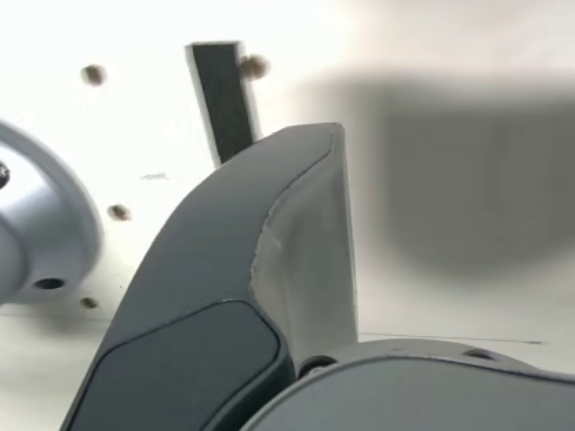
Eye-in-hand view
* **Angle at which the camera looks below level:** 51 deg
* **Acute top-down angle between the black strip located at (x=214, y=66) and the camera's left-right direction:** 82 deg
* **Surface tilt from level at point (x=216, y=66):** 0 deg
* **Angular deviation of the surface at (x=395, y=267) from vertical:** 90 deg
